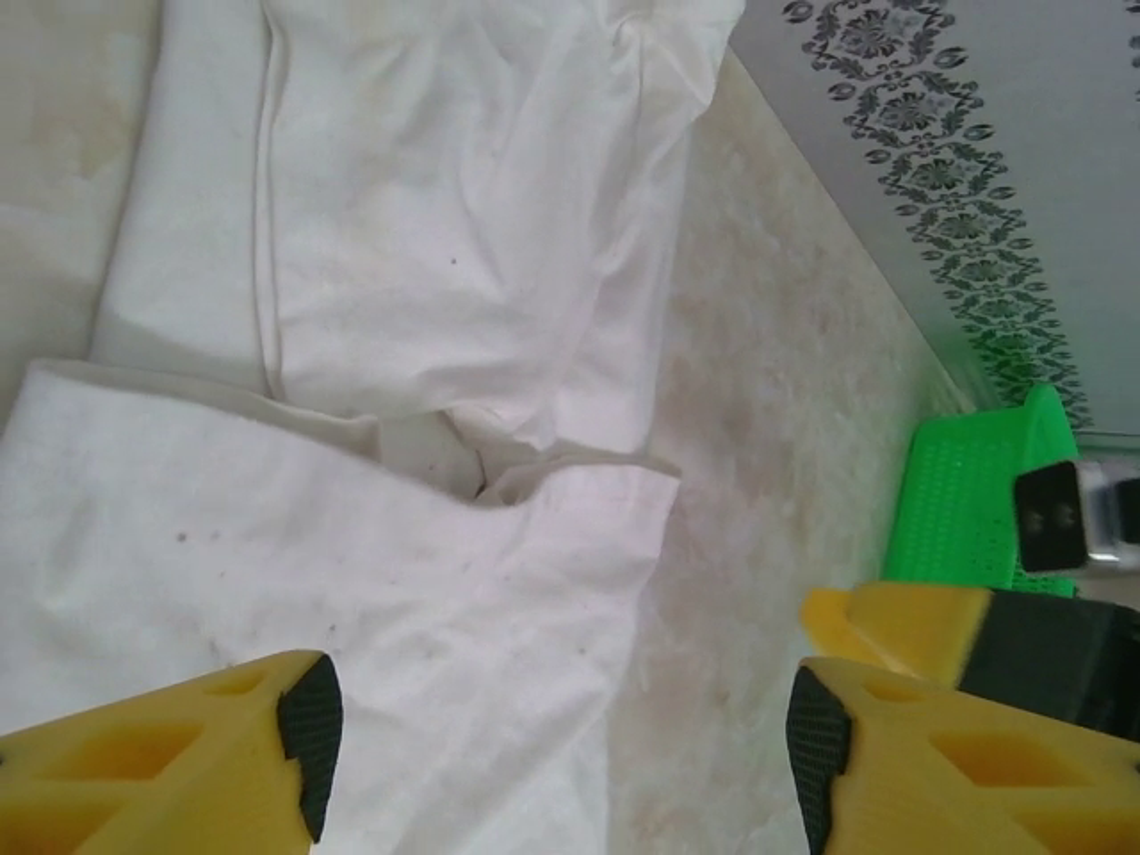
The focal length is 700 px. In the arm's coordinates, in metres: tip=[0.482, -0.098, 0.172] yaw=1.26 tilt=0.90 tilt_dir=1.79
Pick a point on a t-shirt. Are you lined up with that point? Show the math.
T-shirt: pixel (446, 268)
Where the gripper would land, going straight down: (168, 534)
Offset right in the image ~ 0.096 m
Offset up in the image ~ 0.087 m
Image right, in the arm's axes = (cos(yaw), sin(yaw)) = (cos(1.26), sin(1.26)) = (0.306, 0.952)
Image up, in the arm's axes = (-sin(yaw), cos(yaw)) = (-0.952, 0.306)
Move = offset right * image right + offset up * image up = 0.096 * (0.306, 0.952) + 0.087 * (-0.952, 0.306) = (-0.053, 0.118) m
Goal = tip + move = (0.482, -0.098) + (-0.053, 0.118) = (0.429, 0.020) m
Length of the move = sqrt((-0.053)**2 + 0.118**2) = 0.129 m
Lined up (within 0.02 m)? 0.129 >= 0.02, so no
